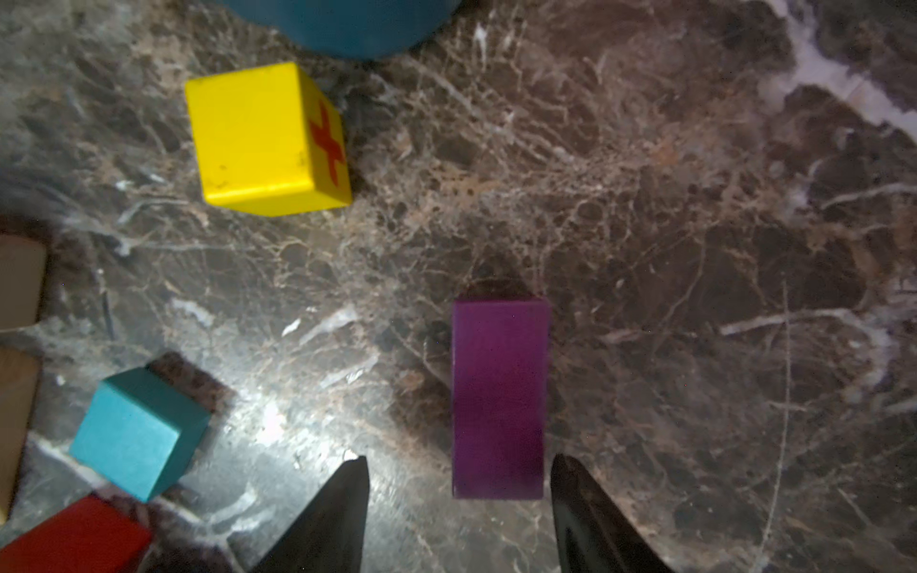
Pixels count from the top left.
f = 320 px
The left-right offset of the yellow cube with respect to the end effector is two inches to the left.
To grasp the purple brick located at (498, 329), the jaws have to slide right.
The purple brick has a depth from the camera of four inches.
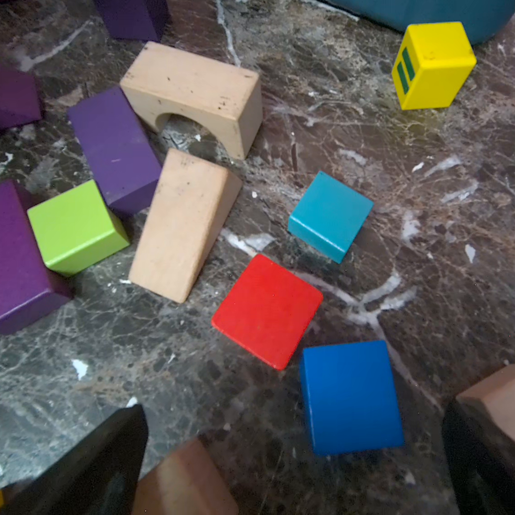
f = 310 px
The left-right offset of the green cube located at (79, 233) with respect to the end effector is four inches to the left.
To grasp the blue block located at (346, 377), the jaws have to slide right.
The green cube located at (79, 233) has a depth from the camera of five inches.
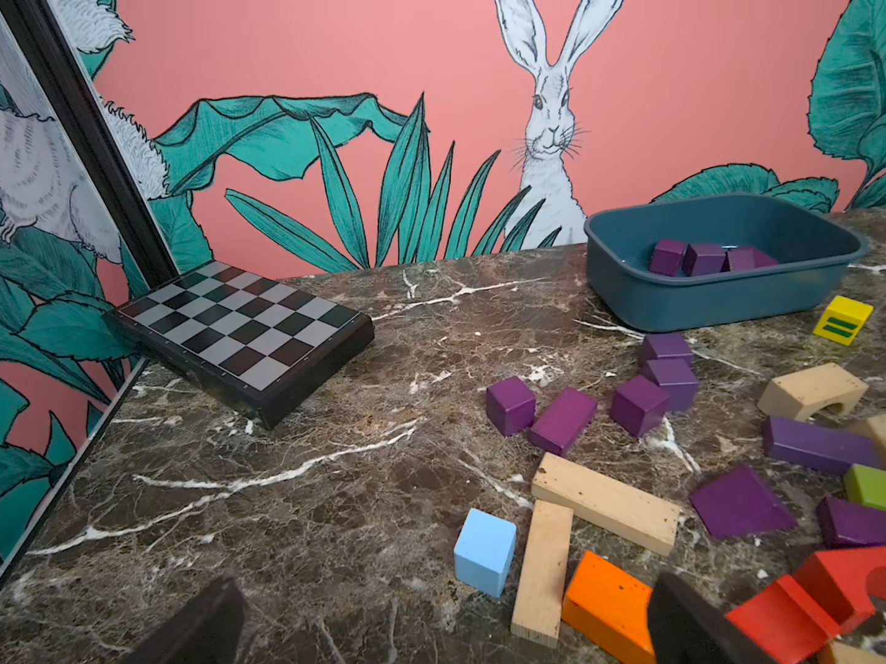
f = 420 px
The left-right offset of the light blue cube located at (483, 552) with respect to the end effector is one inch to the right.
To grasp the purple cube located at (509, 395), the jaws have to slide right.
The dark blue storage bin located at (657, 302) has a depth from the camera of fifteen inches.
